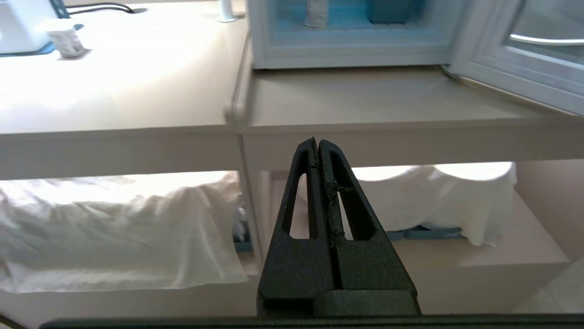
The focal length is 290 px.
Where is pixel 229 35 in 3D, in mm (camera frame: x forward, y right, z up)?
(704, -150, 308)

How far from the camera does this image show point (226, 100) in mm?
442

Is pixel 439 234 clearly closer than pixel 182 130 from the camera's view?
No

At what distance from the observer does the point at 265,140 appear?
1.522ft

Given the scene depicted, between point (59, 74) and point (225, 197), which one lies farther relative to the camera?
point (225, 197)

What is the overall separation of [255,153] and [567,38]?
47.6 cm

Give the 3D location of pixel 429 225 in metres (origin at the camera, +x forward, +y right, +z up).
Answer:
(0.814, 0.375, -0.164)

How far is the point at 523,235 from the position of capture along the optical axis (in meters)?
0.861

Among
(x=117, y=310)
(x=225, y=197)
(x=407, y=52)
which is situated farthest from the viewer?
(x=117, y=310)

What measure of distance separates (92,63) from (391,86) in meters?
0.594

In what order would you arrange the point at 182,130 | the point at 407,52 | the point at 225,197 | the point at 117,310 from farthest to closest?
the point at 117,310, the point at 225,197, the point at 407,52, the point at 182,130

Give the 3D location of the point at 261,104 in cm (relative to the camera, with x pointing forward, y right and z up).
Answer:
(47.7, -5.1, 9.7)

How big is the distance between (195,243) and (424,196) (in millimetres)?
586

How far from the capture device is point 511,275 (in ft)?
2.813

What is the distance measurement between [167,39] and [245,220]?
0.482 metres

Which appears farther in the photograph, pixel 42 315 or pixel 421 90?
pixel 42 315

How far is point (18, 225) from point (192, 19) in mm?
704

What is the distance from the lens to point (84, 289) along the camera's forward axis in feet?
2.576

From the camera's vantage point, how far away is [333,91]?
50.1 centimetres

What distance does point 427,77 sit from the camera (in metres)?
0.534

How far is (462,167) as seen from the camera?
710 millimetres

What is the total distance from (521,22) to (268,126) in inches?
15.90

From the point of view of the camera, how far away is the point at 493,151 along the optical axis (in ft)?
1.640
